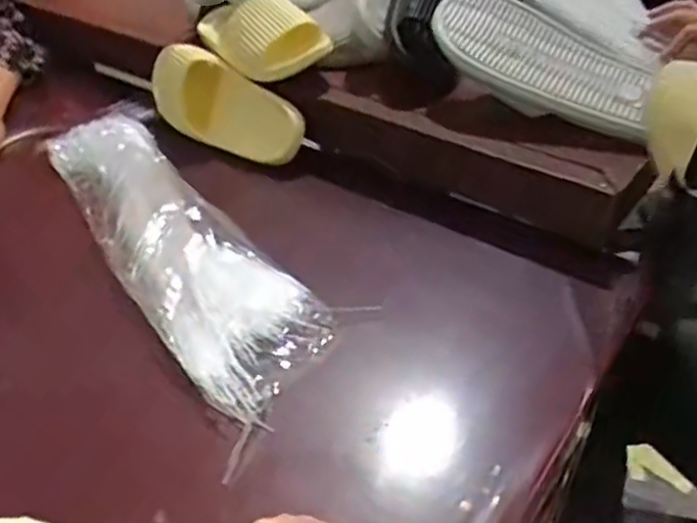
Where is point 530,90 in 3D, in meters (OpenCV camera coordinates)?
(0.194, -0.182, 0.719)

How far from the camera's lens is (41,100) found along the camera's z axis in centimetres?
99.4

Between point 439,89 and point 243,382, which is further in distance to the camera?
point 439,89

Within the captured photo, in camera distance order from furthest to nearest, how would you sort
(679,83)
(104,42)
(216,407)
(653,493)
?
(653,493) → (104,42) → (679,83) → (216,407)

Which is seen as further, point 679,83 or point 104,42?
point 104,42

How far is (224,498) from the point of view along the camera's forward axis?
0.49 metres

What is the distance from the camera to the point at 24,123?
0.98 meters

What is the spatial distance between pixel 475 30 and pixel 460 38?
0.04m

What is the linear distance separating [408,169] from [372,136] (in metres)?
0.06

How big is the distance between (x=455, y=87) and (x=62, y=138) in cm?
47.6

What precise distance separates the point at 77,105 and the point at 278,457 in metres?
0.68

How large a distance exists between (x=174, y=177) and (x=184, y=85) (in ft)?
0.49

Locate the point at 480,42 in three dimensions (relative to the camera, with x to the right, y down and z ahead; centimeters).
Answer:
(15.1, -24.9, 77.1)

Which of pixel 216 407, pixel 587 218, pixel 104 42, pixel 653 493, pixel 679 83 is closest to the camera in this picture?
pixel 216 407

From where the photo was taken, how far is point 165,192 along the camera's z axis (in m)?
0.73

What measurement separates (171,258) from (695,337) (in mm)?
564

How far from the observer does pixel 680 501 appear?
1336 millimetres

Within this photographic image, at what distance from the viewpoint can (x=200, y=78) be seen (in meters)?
0.82

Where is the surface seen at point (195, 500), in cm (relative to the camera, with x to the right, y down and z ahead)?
(-10.8, 16.9, 48.1)

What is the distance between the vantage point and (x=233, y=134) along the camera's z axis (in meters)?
0.83

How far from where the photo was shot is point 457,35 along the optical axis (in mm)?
729

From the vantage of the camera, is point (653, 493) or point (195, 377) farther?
point (653, 493)

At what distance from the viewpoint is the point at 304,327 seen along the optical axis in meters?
0.59
